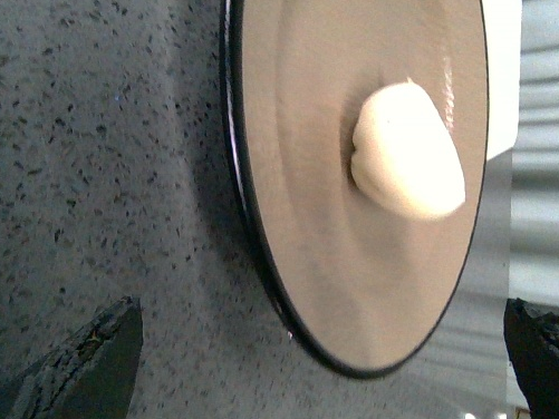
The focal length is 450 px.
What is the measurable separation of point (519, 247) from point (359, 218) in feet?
1.731

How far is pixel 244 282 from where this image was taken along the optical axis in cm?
18.0

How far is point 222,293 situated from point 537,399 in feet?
0.361

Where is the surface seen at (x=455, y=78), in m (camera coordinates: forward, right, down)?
(0.253, 0.101, -0.075)

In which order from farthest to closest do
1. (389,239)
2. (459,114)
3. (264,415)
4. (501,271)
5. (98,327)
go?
(501,271) > (459,114) > (389,239) > (264,415) > (98,327)

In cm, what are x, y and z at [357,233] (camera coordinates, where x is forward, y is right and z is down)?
(21.1, 3.7, 1.1)

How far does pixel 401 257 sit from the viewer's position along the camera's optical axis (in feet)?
0.738

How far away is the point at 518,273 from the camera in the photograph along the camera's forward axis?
0.631 meters

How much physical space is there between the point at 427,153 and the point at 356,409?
0.173 m

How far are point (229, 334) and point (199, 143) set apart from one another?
7.5cm

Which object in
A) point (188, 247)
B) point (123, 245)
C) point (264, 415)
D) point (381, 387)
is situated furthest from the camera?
point (381, 387)

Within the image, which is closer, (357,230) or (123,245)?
(123,245)

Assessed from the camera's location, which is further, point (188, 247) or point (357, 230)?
point (357, 230)

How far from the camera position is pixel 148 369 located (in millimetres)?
145

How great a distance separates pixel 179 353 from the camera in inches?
6.09

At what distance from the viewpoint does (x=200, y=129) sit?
15.7 centimetres

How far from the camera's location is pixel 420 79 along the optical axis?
0.248 m

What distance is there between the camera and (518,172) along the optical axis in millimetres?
604

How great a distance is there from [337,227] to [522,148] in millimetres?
499

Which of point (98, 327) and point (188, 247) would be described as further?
point (188, 247)

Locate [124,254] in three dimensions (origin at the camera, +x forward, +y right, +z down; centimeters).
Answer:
(13.6, -4.8, 1.4)

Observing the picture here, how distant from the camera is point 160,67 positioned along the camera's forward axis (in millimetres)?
143

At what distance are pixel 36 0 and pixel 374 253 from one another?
165 mm
